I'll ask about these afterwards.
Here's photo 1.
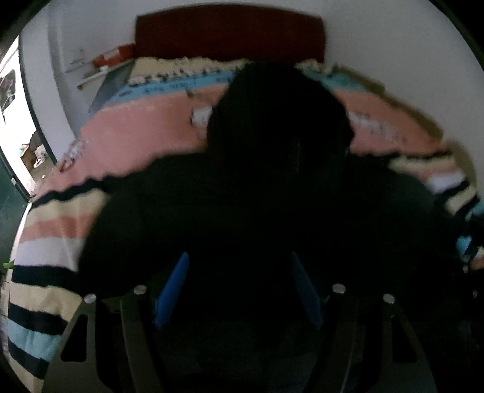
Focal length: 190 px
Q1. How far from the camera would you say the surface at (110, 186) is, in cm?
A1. 23.5 cm

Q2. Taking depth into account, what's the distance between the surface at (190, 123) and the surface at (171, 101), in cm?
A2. 22.1 cm

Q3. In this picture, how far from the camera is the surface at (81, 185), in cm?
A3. 24.2 cm

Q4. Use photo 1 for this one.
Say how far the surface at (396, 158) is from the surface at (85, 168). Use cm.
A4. 74.2 cm

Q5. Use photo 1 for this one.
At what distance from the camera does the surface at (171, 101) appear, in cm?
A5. 52.2 cm

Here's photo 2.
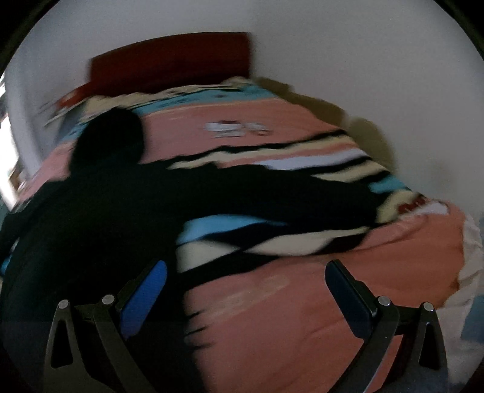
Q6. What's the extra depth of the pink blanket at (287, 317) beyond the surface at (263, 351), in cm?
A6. 2.9 cm

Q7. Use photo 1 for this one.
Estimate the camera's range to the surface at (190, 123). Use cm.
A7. 40.0 cm

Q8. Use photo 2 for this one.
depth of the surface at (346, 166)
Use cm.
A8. 44.6 cm

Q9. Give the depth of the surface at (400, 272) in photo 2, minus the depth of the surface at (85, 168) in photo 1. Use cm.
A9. -9.4 cm

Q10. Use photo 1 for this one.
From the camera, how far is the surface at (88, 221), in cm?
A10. 19.8 cm

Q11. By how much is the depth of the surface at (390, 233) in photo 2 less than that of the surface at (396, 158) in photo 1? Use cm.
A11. 12.3 cm

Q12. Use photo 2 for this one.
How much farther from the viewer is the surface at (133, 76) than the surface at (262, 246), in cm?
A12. 77.7 cm

